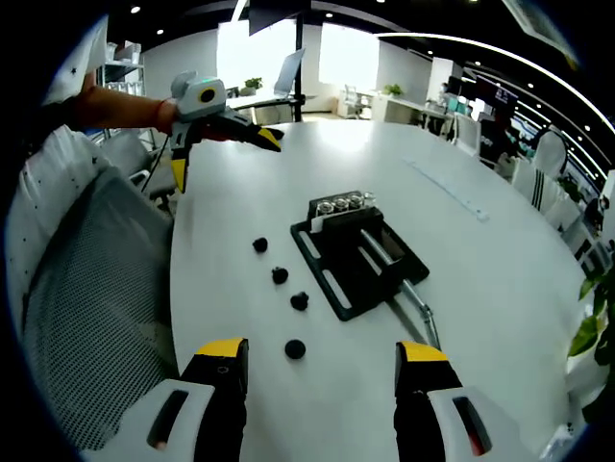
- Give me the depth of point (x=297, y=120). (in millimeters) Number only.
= 884
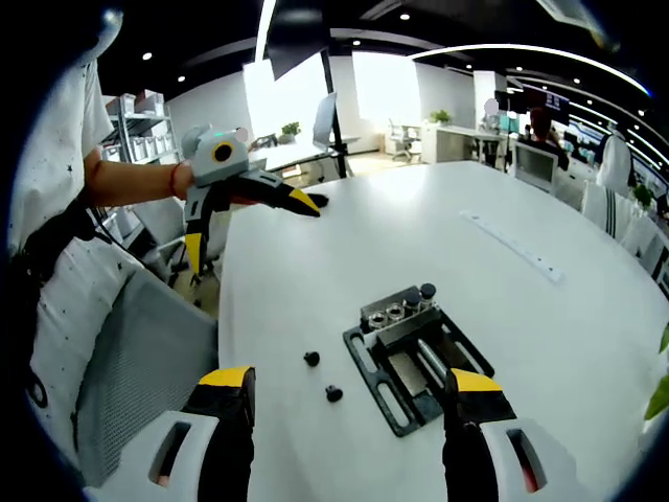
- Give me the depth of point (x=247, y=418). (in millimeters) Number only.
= 96
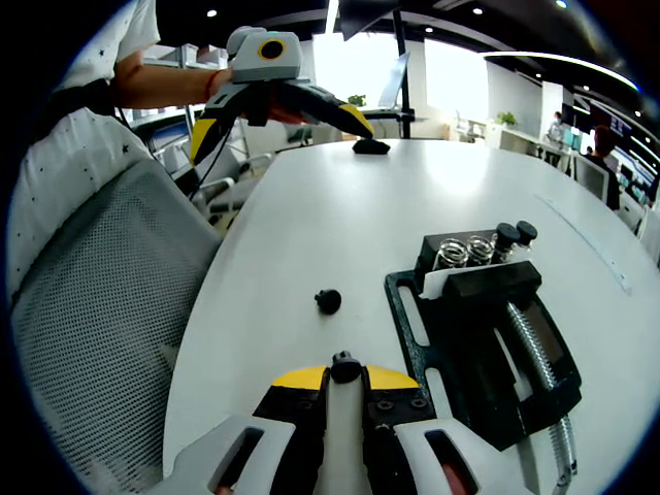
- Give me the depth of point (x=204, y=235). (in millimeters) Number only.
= 246
